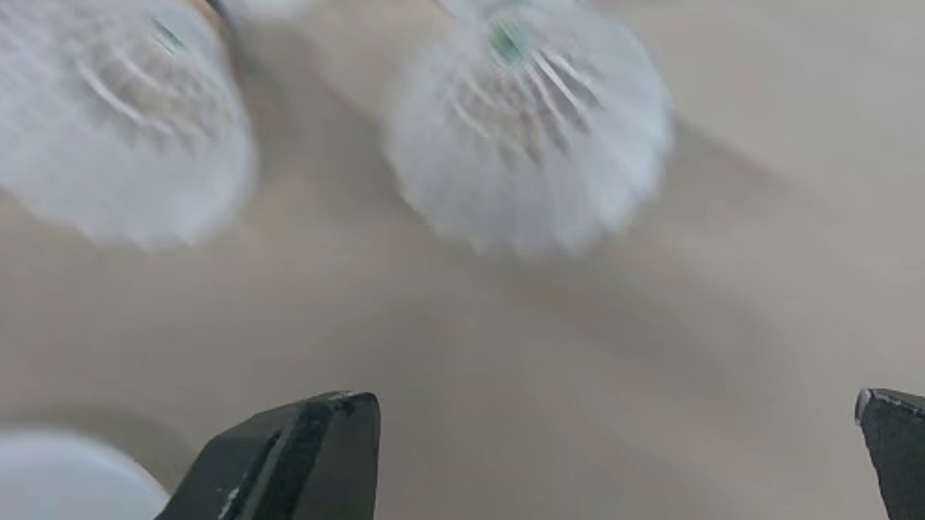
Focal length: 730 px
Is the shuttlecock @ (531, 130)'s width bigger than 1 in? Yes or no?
Yes.

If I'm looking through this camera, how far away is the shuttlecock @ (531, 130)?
~7.3 in.

